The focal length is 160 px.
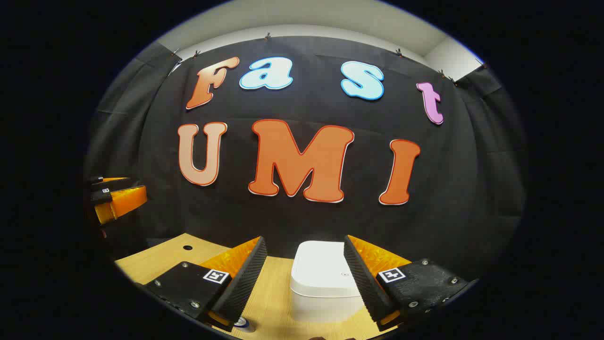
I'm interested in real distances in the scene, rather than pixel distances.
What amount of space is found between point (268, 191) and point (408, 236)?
69.0 centimetres

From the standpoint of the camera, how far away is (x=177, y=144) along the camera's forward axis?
0.51 m

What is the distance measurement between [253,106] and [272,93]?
0.09 m

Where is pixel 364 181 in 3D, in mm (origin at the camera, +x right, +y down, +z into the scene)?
(222, 30, 505)

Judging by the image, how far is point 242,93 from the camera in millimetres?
469

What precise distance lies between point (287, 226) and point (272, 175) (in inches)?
9.22

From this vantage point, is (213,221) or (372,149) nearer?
(372,149)

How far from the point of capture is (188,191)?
549 mm

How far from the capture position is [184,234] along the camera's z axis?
1.929 ft

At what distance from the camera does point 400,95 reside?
0.45 meters

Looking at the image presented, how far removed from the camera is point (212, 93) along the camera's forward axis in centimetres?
46.9

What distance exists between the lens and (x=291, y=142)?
49.1 cm

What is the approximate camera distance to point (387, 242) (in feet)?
1.79

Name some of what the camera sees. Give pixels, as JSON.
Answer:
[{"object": "closed white bin", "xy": [321, 278]}, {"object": "desk", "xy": [278, 302]}]

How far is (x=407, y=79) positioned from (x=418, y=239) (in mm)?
896

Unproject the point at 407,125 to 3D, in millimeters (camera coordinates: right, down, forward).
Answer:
(418, -218, 467)

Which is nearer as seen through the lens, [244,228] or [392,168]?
[392,168]
